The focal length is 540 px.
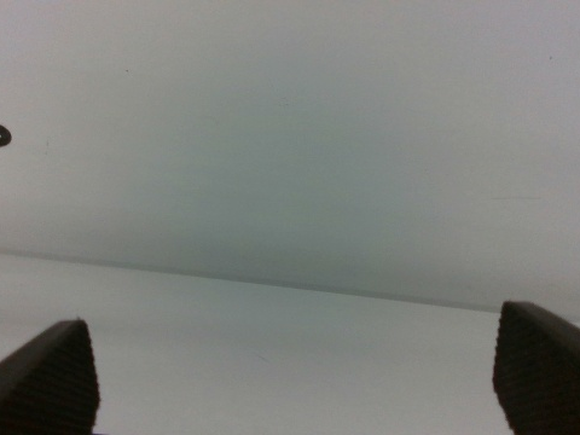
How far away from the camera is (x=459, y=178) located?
625mm

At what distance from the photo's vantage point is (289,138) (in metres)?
0.601

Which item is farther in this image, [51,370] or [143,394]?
[143,394]

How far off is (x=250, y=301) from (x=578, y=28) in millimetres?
438

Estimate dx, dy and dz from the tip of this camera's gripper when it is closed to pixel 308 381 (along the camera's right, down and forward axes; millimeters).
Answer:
(13, 106, 343)

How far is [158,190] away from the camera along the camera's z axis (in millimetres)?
617

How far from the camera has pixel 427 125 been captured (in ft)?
1.974

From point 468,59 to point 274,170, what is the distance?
0.766ft

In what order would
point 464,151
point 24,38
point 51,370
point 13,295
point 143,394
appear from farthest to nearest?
point 464,151 → point 24,38 → point 13,295 → point 143,394 → point 51,370

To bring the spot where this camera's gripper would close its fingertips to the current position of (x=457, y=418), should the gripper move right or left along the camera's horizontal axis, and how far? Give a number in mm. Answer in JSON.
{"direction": "right", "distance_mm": 133}

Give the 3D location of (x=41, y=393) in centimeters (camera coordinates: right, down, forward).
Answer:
(-4.4, 3.1, 9.6)

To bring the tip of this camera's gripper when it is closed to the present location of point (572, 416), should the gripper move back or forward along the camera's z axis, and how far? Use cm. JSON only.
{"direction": "back", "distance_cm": 2.5}

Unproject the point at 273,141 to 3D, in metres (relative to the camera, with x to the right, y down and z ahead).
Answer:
(-0.018, -0.083, 0.602)

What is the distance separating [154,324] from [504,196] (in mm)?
412

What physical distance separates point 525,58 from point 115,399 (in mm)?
511

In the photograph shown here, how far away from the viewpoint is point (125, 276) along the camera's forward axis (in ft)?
1.937

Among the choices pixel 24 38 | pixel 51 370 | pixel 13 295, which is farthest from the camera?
pixel 24 38

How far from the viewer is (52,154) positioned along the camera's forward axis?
59.8 cm

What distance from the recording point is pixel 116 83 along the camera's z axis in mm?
574

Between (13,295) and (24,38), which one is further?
(24,38)

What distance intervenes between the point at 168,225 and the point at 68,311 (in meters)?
0.165

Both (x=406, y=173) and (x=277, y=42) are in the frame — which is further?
(x=406, y=173)

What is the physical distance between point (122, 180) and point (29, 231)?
129 millimetres

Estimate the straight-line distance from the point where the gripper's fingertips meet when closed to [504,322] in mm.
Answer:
45

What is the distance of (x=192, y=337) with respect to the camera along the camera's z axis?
49.5 centimetres

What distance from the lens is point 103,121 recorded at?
0.587m

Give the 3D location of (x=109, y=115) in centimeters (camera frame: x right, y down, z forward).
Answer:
(-19.5, -11.0, 58.5)
